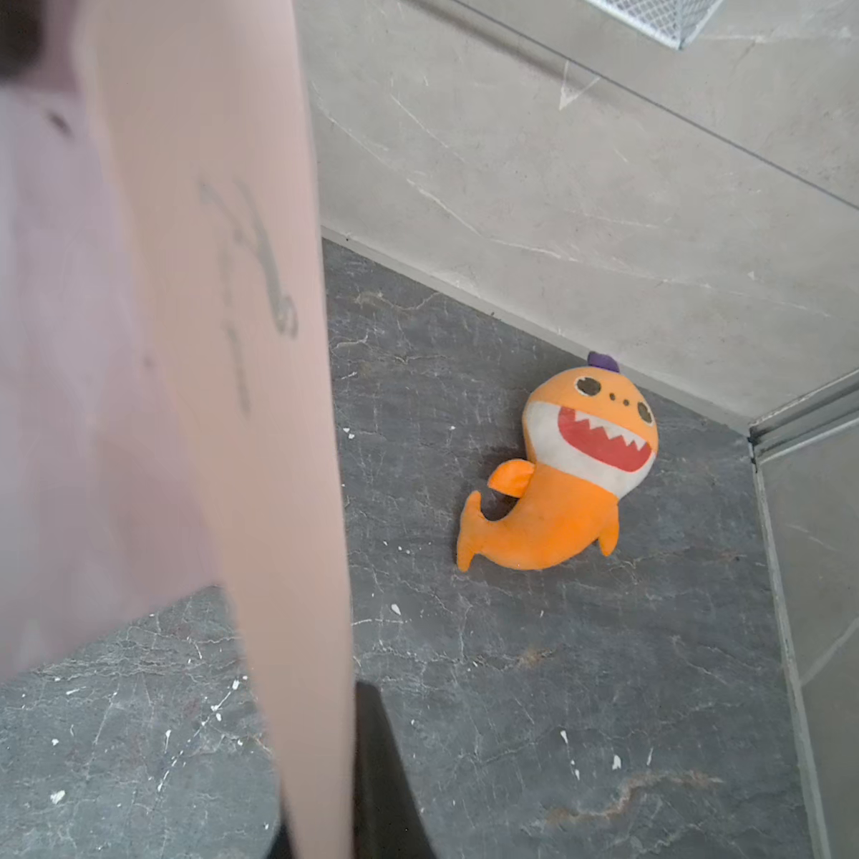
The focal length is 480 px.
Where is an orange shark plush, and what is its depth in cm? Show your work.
Location: (591, 434)
Edges: (513, 569), (628, 380)
Size in pixels = sqrt((628 - 513)**2 + (569 - 380)**2) = 221 px
Actual size ~ 19.5 cm
Distance from the camera = focal length * actual size / size in pixels = 480 * 19.5 / 221 = 42.4 cm
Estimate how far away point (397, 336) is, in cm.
51.4
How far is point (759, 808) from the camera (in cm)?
40.6
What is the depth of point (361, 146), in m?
0.491
